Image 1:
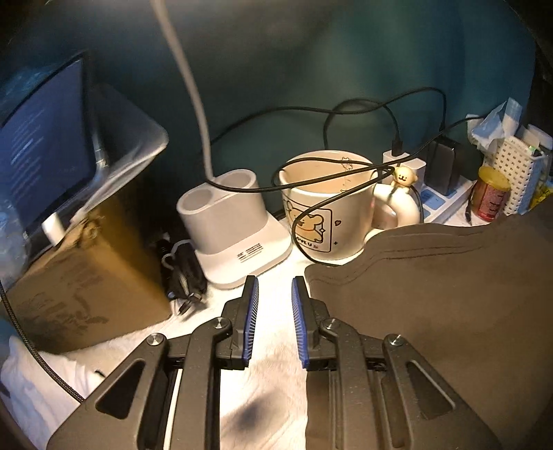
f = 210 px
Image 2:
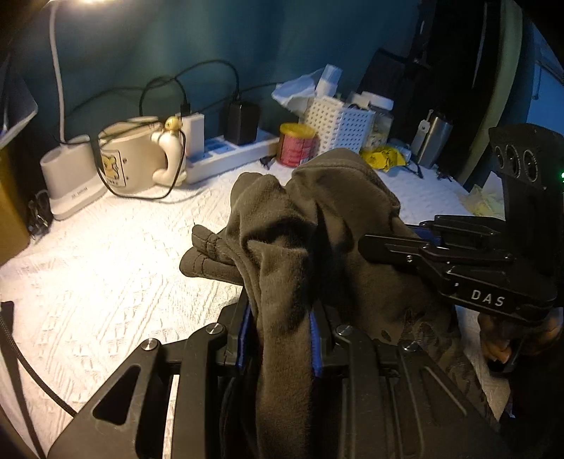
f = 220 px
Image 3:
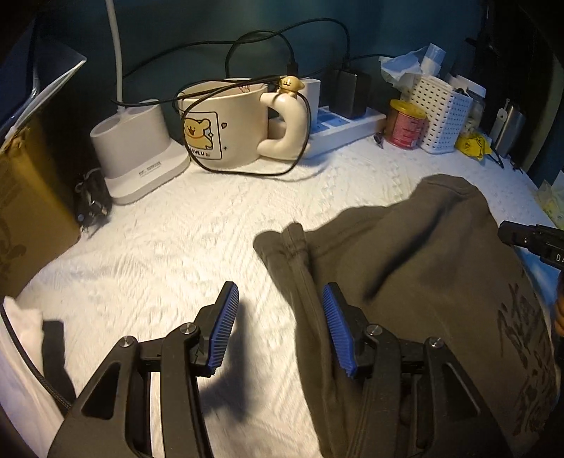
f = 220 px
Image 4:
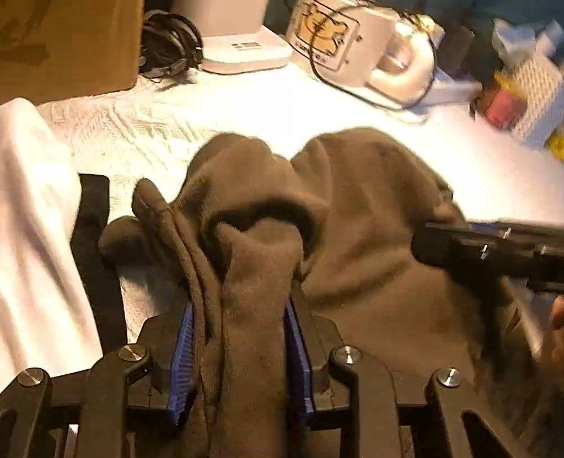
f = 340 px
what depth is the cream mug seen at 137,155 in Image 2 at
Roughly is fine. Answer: 21 cm
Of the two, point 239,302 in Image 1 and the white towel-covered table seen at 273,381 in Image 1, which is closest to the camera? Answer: Point 239,302 in Image 1
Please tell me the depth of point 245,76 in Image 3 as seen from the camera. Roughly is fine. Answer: 21 cm
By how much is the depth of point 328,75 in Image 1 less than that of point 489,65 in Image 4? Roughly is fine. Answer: 22 cm
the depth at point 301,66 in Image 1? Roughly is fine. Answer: 16 cm
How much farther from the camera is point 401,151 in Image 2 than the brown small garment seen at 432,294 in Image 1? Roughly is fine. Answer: 32 cm
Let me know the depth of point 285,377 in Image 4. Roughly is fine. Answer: 9 cm
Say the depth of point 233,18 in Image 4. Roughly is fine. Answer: 25 cm
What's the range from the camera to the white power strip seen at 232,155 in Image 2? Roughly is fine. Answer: 30 cm
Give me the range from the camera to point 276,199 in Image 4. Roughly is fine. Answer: 12 cm
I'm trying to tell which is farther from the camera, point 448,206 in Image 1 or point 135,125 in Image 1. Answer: Point 448,206 in Image 1
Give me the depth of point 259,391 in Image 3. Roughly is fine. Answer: 10 cm
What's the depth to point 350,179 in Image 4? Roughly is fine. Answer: 16 cm
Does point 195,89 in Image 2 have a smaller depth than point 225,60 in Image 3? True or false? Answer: False
